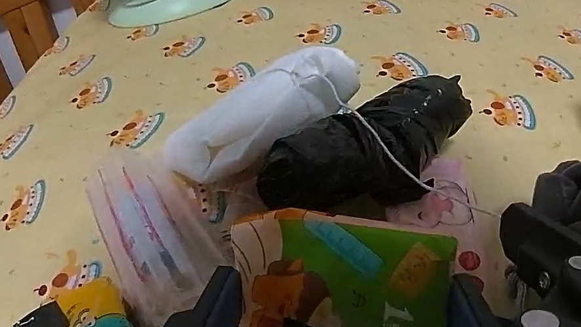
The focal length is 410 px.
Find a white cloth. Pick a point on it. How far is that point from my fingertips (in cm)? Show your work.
Where the fingertips would meet: pixel (339, 277), depth ≈ 13.1 cm
White cloth: pixel (228, 140), depth ≈ 15.2 cm
Forward = object depth − fingertip depth = 15.2 − 13.1 = 2.1 cm
Right of the fingertips ≈ -4.3 cm
Down from the fingertips ≈ -4.7 cm
Total distance = √(forward² + right² + down²) = √(2.1² + (-4.3)² + (-4.7)²) = 6.7 cm
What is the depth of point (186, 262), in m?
0.14
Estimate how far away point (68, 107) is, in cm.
25.7
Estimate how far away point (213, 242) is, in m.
0.16
